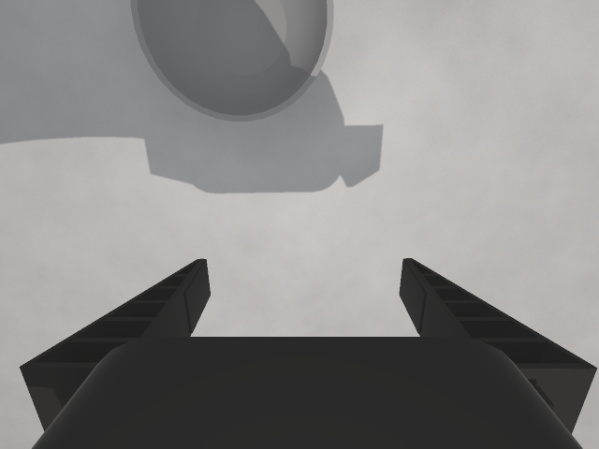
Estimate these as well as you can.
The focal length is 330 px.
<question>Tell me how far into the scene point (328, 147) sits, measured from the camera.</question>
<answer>21 centimetres</answer>
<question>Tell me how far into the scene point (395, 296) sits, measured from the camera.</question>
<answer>25 centimetres</answer>
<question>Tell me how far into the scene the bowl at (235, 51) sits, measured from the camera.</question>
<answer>18 centimetres</answer>
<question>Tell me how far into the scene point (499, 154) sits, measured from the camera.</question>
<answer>21 centimetres</answer>
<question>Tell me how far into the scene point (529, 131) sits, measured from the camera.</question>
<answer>20 centimetres</answer>
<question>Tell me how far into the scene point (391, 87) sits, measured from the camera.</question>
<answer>19 centimetres</answer>
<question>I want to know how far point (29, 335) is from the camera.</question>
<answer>26 centimetres</answer>
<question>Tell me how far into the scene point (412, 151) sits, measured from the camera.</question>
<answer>21 centimetres</answer>
